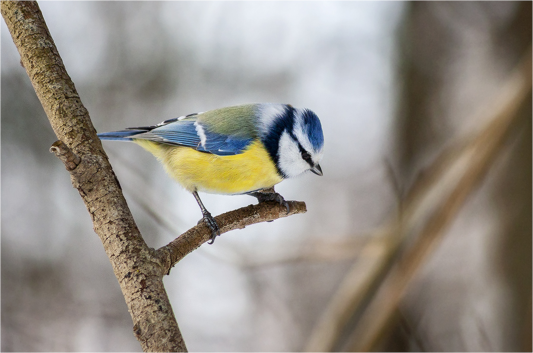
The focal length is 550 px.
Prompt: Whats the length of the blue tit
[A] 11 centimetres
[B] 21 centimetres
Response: A

